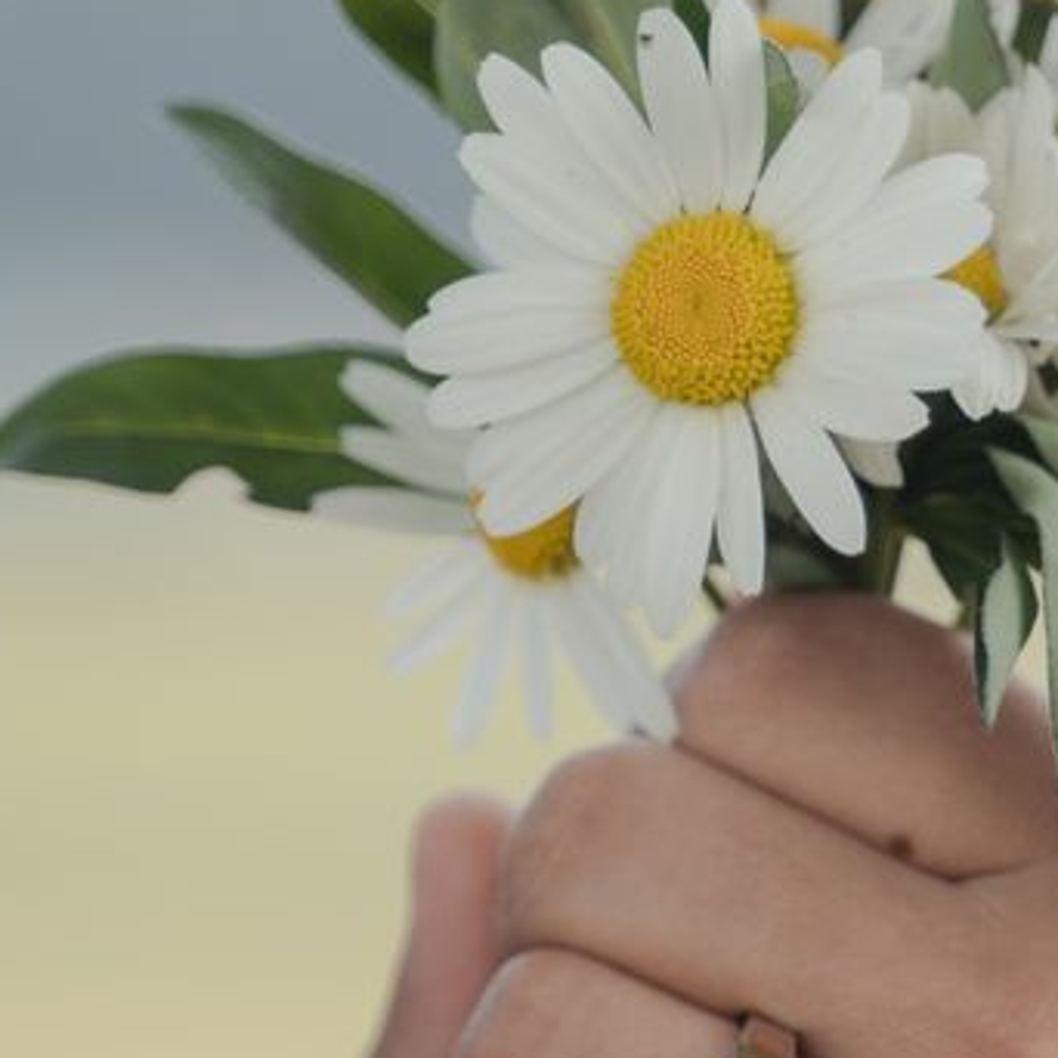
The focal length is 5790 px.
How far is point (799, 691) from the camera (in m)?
0.50
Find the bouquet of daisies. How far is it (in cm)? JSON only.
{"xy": [808, 403], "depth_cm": 46.3}
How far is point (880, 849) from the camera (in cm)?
49.4
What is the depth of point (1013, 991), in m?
0.48
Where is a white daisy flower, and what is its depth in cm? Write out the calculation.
Pixel: (697, 304)
Opposite edges: (521, 533), (867, 54)
Size in the image = sqrt((867 - 521)^2 + (533 - 54)^2) = 591 px
Real size ≈ 4.8 cm
Distance from the camera = focal length * real size / size in the image = 5790 * 4.8 / 591 = 47.0 cm
